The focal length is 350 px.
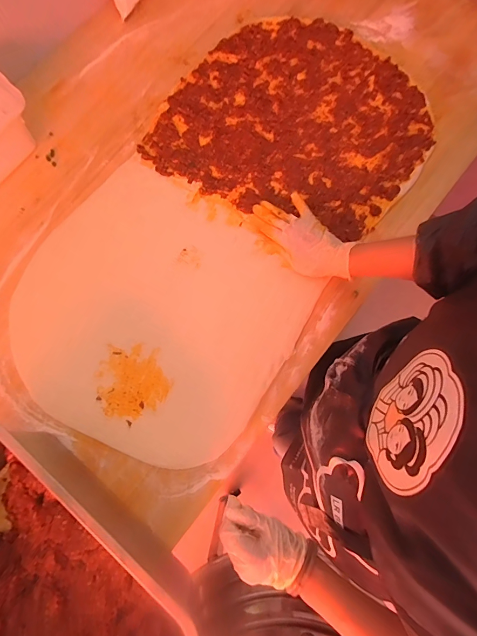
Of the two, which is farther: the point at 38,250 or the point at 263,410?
the point at 38,250

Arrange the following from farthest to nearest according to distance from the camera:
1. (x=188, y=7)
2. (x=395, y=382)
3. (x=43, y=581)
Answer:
1. (x=188, y=7)
2. (x=43, y=581)
3. (x=395, y=382)

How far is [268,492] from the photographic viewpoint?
1.321 metres

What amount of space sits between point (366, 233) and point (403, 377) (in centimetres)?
39.7

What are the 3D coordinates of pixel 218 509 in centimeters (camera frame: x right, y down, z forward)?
(-7.0, 70.5, 123.8)

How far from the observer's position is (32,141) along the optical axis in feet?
2.276

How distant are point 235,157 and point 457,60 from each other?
0.535 m

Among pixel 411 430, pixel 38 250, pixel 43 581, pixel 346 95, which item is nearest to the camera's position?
pixel 411 430

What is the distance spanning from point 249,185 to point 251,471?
1095mm

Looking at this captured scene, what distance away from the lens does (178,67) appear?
77.1cm

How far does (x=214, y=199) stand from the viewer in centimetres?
66.2

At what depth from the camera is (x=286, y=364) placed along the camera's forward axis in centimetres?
58.5

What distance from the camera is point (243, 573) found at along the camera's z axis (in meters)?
0.400

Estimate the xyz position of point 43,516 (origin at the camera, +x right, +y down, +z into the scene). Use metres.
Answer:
(-0.280, 0.288, 0.491)

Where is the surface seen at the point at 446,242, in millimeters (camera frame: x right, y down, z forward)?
(236, -84, 395)

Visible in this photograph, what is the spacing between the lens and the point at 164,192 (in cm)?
66.6

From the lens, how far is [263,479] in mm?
1341

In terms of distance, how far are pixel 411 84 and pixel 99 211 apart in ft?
2.244

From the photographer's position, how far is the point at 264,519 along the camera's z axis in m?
0.409

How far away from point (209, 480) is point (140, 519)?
0.402 feet

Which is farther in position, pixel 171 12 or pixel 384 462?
pixel 171 12

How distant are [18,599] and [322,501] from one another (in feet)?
1.487
